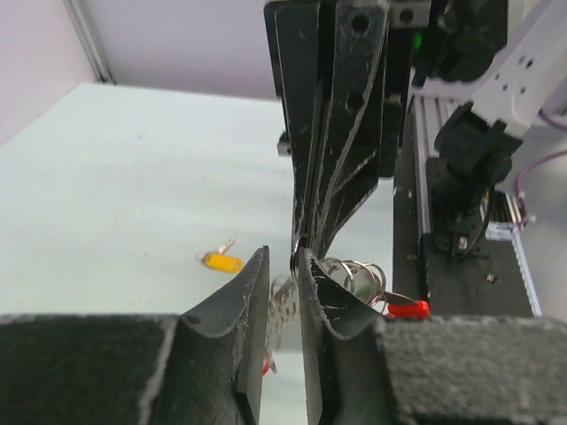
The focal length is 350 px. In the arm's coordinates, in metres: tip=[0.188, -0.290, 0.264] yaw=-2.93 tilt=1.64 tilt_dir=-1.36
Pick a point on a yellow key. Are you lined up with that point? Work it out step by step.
Yellow key: at (219, 261)
Spot straight below the gripper: (291, 413)
Error right in the image ≈ -0.090 m
Error up in the image ≈ 0.177 m
Image right, in the arm's axes = (cos(yaw), sin(yaw)) = (cos(-2.93), sin(-2.93)) = (-0.978, -0.210)
Image up, in the arm's axes = (-sin(yaw), cos(yaw)) = (0.210, -0.978)
Move = error right × image right + error up × image up = -0.090 × (-0.978, -0.210) + 0.177 × (0.210, -0.978) = (0.125, -0.154) m
New position = tip + move = (0.188, -0.290) + (0.125, -0.154) = (0.313, -0.444) m
Distance to move = √(0.125² + (-0.154)²) = 0.198 m
Lined up (within 0.02 m)? 0.198 ≥ 0.02, so no
